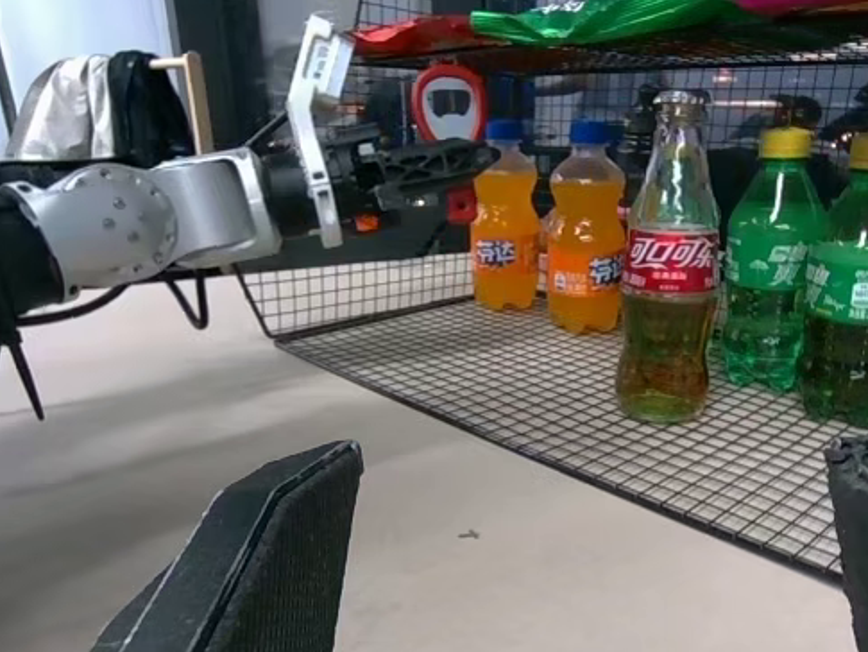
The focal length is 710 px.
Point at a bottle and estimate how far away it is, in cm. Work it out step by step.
Position in the image: (672, 240)
Edges: (660, 422), (682, 91)
Apparent size = √((682 − 660)² + (422 − 91)²) = 332 px
Actual size ≈ 17.7 cm
Depth = focal length × actual size ÷ apparent size = 710 × 17.7 ÷ 332 = 37.9 cm
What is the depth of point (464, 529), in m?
0.307
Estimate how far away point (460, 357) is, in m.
0.518
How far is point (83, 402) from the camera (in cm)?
43.4
